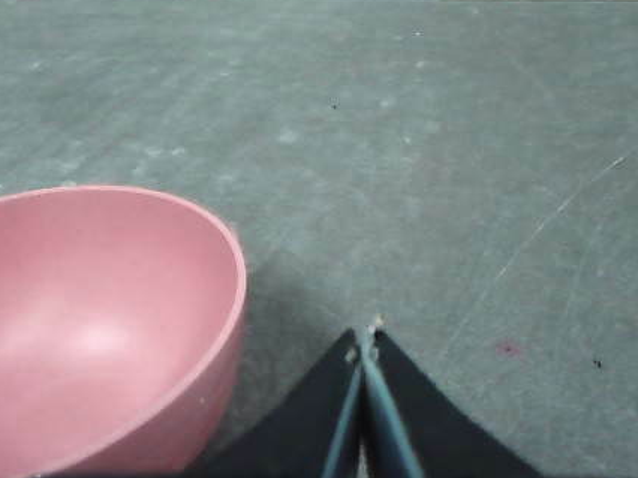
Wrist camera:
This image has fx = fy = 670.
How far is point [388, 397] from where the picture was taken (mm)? 100
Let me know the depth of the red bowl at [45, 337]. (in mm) 290
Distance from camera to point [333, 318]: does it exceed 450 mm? No.
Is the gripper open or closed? Closed, or nearly so
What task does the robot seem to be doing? Possibly reaching toward or moving a bowl
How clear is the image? The image is somewhat soft and low in resolution, and the gripper up close is blurry.
